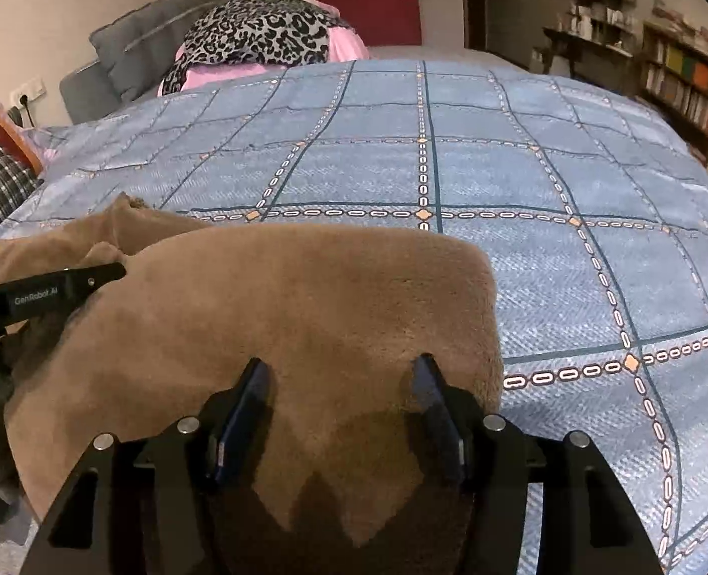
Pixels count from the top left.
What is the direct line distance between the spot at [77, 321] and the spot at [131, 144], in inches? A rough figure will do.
19 in
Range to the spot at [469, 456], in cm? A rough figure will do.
7 cm
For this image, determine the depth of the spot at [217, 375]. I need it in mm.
106 mm
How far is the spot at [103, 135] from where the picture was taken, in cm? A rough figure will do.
47 cm
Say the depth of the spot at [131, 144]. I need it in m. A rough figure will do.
0.41 m
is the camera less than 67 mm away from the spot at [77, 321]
no
